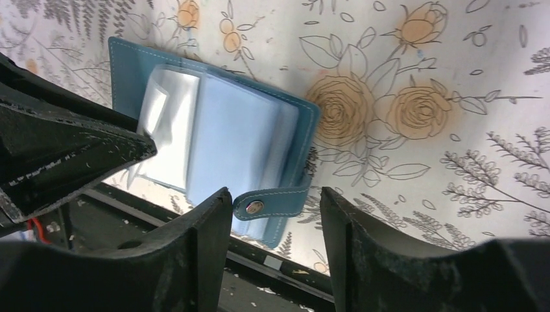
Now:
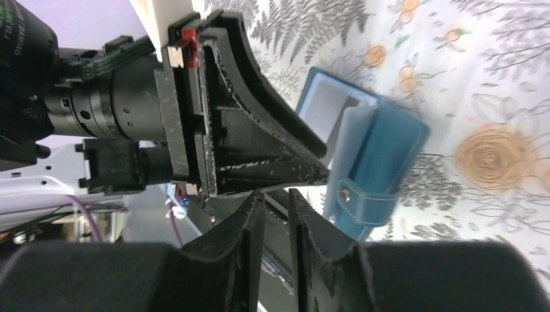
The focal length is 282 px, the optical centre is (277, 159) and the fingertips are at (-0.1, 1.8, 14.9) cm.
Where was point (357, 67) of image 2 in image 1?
[174, 33]
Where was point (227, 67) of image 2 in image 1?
out of view
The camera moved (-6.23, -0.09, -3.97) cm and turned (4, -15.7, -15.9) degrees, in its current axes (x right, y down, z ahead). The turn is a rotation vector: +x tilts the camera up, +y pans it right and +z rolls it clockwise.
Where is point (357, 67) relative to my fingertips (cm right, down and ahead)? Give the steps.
Match in image 1: (174, 33)
Lens distortion: small
Corrected for the turn = (174, 33) rotated by (-4, 15.7, 15.9) degrees = (289, 49)
Shift in x = 289 - 357 = -68 px
Pixels from centre = 289 - 277 = 12 px
Depth = (focal length × move right - pixels from centre × move ahead) / shift = (282 × (-6.23) - 12 × (-3.97)) / (-68) = (-1756.86 - (-47.64)) / (-68) = -1709.22 / (-68) = 25.1 cm
Right of the camera = (x - centre x) × depth / focal length = (357 - 277) × 25.1 / 282 = 7.1 cm
Down from the camera = (y - centre y) × depth / focal length = (67 - 159) × 25.1 / 282 = -8.2 cm
Offset = (right, down, depth) - fingertips = (7.1, -8.2, 25.1) - (-0.1, 1.8, 14.9) = (7.2, -10.0, 10.2) cm
Between the fingers? no
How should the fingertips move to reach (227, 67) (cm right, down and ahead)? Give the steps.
Match in image 1: out of view, so can't triangulate
Depth ≈ 13.6 cm
Right of the camera = (x - centre x) × depth / focal length = (227 - 277) × 13.6 / 282 = -2.4 cm
Down from the camera = (y - centre y) × depth / focal length = (67 - 159) × 13.6 / 282 = -4.4 cm
Offset = (right, down, depth) - fingertips = (-2.4, -4.4, 13.6) - (-0.1, 1.8, 14.9) = (-2.3, -6.2, -1.3) cm
Between the fingers? no
